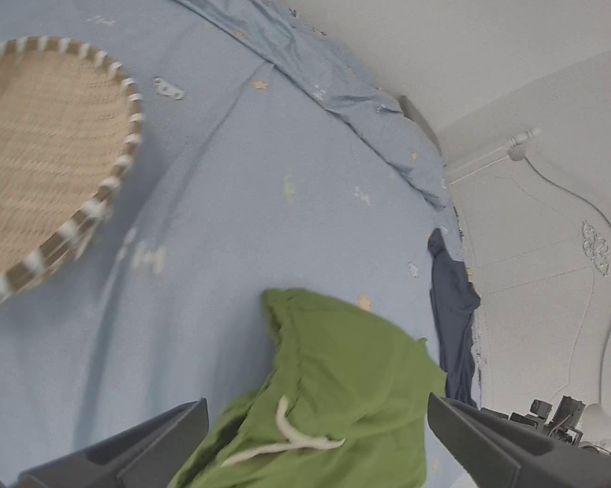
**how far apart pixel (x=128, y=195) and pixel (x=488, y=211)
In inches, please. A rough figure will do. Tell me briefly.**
The real-world distance between pixel (x=128, y=195) and pixel (x=488, y=211) is approximately 51 in.

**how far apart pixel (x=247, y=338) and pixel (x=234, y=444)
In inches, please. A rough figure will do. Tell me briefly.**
The real-world distance between pixel (x=247, y=338) and pixel (x=234, y=444) is approximately 4 in.

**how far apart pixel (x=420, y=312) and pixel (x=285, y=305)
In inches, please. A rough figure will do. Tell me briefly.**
The real-world distance between pixel (x=420, y=312) and pixel (x=285, y=305) is approximately 16 in.

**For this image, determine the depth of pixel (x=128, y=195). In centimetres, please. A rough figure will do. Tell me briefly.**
Measured from the camera, pixel (x=128, y=195) is 22 cm away.

